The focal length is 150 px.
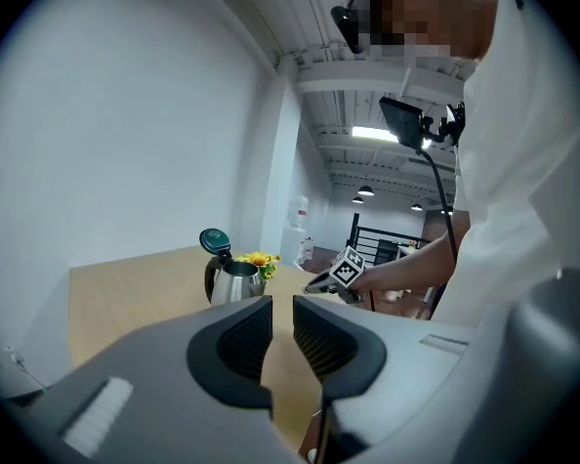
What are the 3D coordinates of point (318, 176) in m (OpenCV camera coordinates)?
(0.852, -1.627, 4.100)

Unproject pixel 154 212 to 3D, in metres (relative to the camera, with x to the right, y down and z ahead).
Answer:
(-0.787, -0.105, 0.668)

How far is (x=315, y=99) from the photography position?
196.8 centimetres

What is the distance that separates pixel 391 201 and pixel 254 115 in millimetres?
5181

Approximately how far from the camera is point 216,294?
32.8 centimetres

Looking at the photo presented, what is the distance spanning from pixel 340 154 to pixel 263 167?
150.70 inches

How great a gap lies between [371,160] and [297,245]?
384.4cm

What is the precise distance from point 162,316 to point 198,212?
805mm

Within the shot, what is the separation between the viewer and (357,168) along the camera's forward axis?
444.0cm

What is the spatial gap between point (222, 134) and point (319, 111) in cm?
233.7

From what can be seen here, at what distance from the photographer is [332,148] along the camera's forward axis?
3862mm

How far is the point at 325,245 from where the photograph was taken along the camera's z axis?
17.763 feet

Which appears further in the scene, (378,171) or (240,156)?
(378,171)

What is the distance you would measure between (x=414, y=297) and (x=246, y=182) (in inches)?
126.67

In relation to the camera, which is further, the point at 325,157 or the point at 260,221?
the point at 325,157

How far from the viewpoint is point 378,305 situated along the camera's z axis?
1.862 meters

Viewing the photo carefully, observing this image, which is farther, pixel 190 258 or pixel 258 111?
pixel 258 111

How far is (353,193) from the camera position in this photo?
491.2 centimetres

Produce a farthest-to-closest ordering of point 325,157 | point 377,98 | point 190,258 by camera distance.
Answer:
point 325,157 > point 377,98 > point 190,258

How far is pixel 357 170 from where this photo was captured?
444.9 cm

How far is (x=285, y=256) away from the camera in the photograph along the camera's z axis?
212.4cm

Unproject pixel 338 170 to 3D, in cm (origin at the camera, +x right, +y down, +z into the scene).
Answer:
(165.6, -208.0, 464.4)

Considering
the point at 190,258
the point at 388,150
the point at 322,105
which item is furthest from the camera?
the point at 388,150
